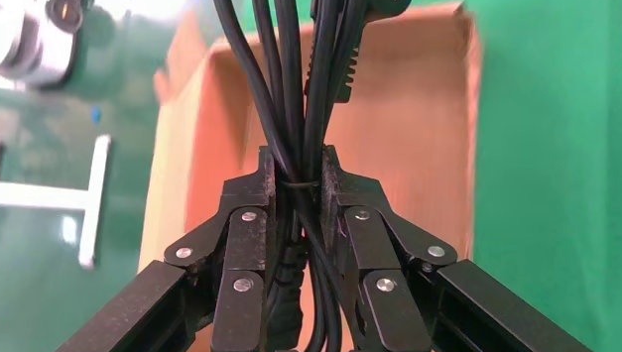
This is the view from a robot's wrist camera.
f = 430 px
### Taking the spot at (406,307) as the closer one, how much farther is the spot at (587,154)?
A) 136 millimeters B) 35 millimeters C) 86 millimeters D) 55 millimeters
A

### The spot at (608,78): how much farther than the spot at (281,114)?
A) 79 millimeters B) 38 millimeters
A

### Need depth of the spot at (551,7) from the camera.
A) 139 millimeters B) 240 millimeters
B

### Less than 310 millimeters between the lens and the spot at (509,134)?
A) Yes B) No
A

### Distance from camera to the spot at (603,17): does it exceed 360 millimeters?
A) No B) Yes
A

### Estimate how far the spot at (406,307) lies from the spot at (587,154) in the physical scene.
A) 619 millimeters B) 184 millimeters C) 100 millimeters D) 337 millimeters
B

